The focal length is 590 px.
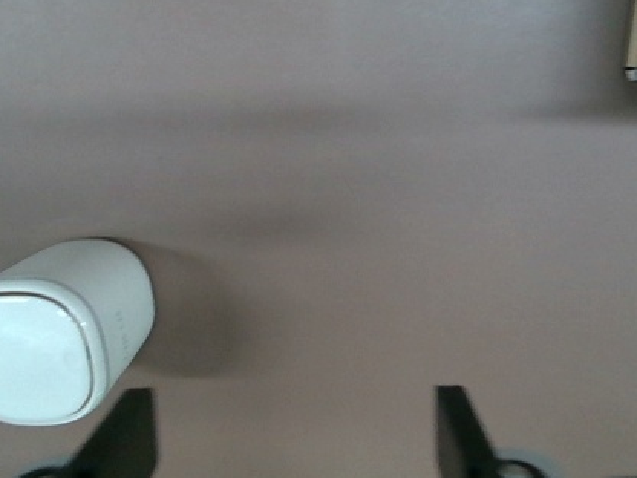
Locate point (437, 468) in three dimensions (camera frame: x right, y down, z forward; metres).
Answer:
(0.127, 0.242, 0.644)

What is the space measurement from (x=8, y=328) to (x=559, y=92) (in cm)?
50.2

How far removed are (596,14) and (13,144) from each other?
554 millimetres

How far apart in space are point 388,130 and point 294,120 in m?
0.086

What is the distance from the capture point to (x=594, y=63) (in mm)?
487

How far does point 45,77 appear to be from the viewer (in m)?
0.554

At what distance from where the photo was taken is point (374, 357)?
1.997 ft

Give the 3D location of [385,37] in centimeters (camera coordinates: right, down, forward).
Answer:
(5.8, -17.6, 50.2)

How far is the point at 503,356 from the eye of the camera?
590 mm

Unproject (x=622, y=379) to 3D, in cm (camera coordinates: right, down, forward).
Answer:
(30.0, 13.8, 58.2)

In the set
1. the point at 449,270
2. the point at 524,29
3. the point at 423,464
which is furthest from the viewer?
the point at 423,464

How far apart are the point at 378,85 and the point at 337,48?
0.049m

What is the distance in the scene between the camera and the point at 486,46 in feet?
1.620

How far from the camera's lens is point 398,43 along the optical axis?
503 mm

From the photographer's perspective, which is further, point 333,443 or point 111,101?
point 333,443

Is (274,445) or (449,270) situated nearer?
(449,270)

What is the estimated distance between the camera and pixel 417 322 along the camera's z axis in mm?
590

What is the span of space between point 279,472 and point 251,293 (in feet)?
0.705

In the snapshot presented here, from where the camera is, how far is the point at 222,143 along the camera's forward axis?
55.3cm

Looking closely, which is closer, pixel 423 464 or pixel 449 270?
pixel 449 270

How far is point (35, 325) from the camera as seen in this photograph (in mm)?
485

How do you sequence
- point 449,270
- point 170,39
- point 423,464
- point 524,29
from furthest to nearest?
1. point 423,464
2. point 449,270
3. point 170,39
4. point 524,29

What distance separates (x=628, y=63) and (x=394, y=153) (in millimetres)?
212
